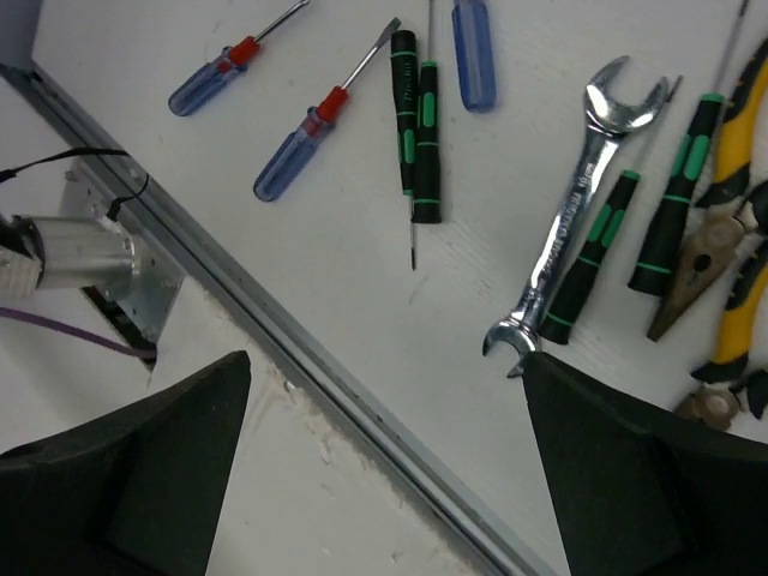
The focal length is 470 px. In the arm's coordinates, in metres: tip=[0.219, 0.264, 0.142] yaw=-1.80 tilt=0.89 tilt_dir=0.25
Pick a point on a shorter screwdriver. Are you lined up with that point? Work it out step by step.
Shorter screwdriver: pixel (214, 77)
Where the gripper would land if it went straight down: (514, 311)
Offset right in the image ≈ -0.235 m
Offset up in the image ≈ 0.176 m
Image right, in the arm's axes = (cos(yaw), sin(yaw)) = (cos(-1.80), sin(-1.80)) = (-0.227, -0.974)
Image up, in the arm's axes = (-sin(yaw), cos(yaw)) = (0.974, -0.227)
Move = offset right × image right + offset up × image up = -0.235 × (-0.227, -0.974) + 0.176 × (0.974, -0.227) = (0.225, 0.189) m
Goal = tip + move = (0.219, 0.264) + (0.225, 0.189) = (0.444, 0.453) m
Distance to move = √(0.225² + 0.189²) = 0.294 m
Lined up (within 0.02 m)? 0.294 ≥ 0.02, so no
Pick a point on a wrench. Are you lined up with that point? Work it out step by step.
Wrench: pixel (612, 120)
Where the gripper would land if it went straight down: (514, 311)
Offset right in the image ≈ 0.052 m
Offset up in the image ≈ 0.103 m
Image right, in the arm's axes = (cos(yaw), sin(yaw)) = (cos(-1.80), sin(-1.80)) = (-0.227, -0.974)
Image up, in the arm's axes = (-sin(yaw), cos(yaw)) = (0.974, -0.227)
Move = offset right × image right + offset up × image up = 0.052 × (-0.227, -0.974) + 0.103 × (0.974, -0.227) = (0.089, -0.074) m
Goal = tip + move = (0.219, 0.264) + (0.089, -0.074) = (0.308, 0.190) m
Distance to move = √(0.089² + (-0.074)²) = 0.116 m
Lined up (within 0.02 m)? 0.116 ≥ 0.02, so no
